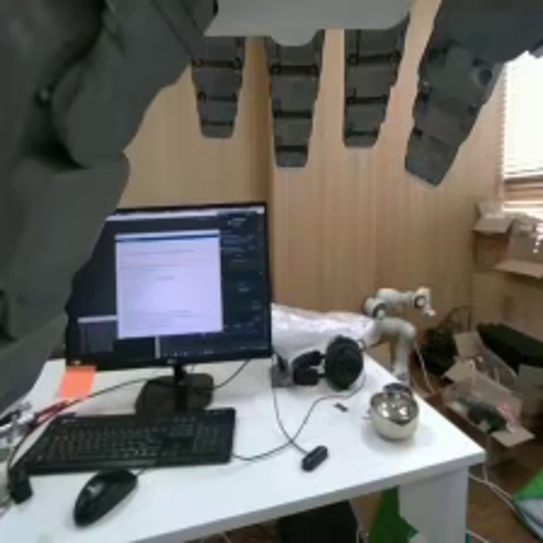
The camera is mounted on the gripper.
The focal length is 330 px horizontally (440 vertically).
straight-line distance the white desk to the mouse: 49.3 centimetres
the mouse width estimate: 5.5 centimetres
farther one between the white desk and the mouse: the white desk
